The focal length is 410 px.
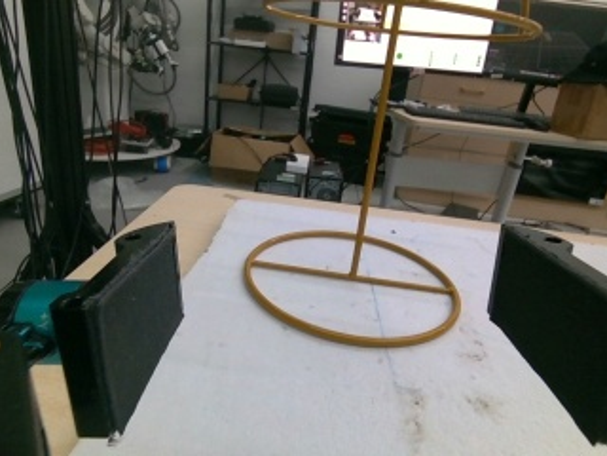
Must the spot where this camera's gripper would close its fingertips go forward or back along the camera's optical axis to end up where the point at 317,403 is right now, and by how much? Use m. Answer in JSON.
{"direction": "forward", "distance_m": 0.084}

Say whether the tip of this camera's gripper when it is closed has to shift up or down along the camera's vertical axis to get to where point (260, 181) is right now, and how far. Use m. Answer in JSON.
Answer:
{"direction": "up", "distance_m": 0.185}

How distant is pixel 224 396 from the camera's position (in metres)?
0.195

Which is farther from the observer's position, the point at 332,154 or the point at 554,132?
the point at 332,154

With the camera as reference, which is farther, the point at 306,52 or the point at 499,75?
the point at 306,52

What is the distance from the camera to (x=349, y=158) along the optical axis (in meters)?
2.820

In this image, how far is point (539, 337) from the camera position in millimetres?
88

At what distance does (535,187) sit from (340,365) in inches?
118.56

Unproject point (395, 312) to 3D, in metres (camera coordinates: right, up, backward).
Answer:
(0.062, -0.057, -0.281)

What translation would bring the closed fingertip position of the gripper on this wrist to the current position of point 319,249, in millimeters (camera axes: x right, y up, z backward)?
(6, -12, -249)

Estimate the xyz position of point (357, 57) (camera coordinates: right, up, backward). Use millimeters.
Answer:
(218, 688, -1669)

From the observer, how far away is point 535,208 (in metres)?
2.807

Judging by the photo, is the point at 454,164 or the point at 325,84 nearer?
the point at 454,164

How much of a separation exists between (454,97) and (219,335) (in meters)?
2.614

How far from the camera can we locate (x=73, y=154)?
42.90 inches

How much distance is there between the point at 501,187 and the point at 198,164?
6.708 feet

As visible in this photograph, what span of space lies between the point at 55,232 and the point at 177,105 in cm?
241.9

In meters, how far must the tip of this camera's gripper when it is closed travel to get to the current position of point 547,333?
0.053

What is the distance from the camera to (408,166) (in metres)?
1.947

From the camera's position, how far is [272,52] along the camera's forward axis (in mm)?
3070

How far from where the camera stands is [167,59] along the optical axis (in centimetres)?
272.1

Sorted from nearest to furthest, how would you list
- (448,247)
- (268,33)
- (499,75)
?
1. (448,247)
2. (499,75)
3. (268,33)

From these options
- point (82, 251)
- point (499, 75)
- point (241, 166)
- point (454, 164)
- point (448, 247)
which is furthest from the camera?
point (241, 166)

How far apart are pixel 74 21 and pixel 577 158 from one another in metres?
2.869

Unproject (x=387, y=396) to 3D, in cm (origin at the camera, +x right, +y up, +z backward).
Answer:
(4.2, -8.5, -20.8)

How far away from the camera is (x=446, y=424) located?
0.195 meters

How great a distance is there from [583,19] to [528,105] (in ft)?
1.261
